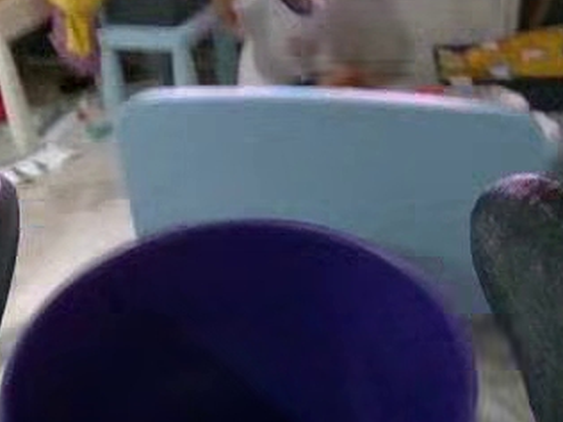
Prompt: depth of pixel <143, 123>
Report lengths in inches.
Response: 24.9 inches

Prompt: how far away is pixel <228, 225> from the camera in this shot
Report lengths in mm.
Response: 516 millimeters

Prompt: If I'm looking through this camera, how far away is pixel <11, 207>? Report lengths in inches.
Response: 4.0 inches

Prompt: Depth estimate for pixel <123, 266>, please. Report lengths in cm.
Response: 50.1 centimeters

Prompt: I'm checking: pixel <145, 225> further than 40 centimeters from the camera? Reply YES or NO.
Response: YES

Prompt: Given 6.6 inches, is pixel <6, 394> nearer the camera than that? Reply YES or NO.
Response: NO

